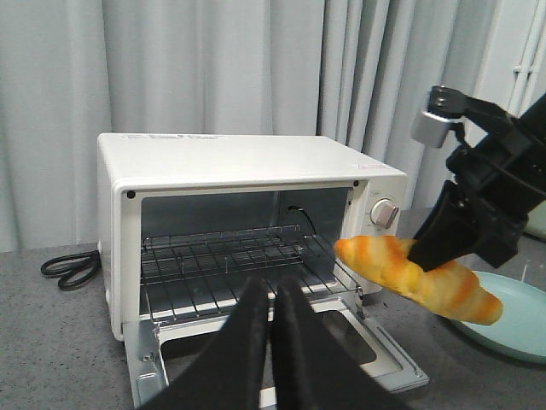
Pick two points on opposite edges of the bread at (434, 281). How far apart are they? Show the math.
Physical size ≈ 14.5 cm
Edges: (349, 239), (500, 314)
Apparent size = sqrt((500 - 349)^2 + (314 - 239)^2) = 169 px
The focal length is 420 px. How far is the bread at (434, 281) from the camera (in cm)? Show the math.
Depth = focal length * physical size / apparent size = 420 * 14.5 / 169 = 36.0 cm
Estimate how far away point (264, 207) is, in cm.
71.3
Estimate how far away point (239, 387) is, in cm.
6.5
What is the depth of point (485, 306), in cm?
36.7
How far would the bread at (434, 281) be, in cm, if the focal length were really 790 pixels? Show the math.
Depth = focal length * physical size / apparent size = 790 * 14.5 / 169 = 67.8 cm
